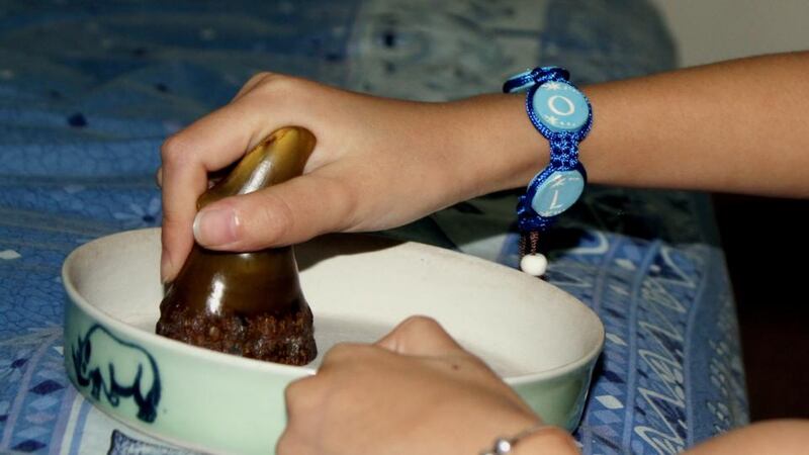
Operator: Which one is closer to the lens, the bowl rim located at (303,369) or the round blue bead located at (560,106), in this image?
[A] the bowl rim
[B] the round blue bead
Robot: [A] the bowl rim
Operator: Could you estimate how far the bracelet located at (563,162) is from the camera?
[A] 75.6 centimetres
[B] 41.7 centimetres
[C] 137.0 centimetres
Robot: [A] 75.6 centimetres
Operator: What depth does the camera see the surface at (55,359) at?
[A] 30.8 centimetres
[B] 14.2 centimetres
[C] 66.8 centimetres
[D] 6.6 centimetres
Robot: [C] 66.8 centimetres
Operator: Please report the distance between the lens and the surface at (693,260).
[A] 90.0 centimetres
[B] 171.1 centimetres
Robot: [A] 90.0 centimetres
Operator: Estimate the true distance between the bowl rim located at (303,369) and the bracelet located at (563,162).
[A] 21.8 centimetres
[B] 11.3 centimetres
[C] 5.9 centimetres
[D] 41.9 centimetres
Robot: [A] 21.8 centimetres
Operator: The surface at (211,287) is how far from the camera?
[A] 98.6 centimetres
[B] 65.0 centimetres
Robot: [B] 65.0 centimetres
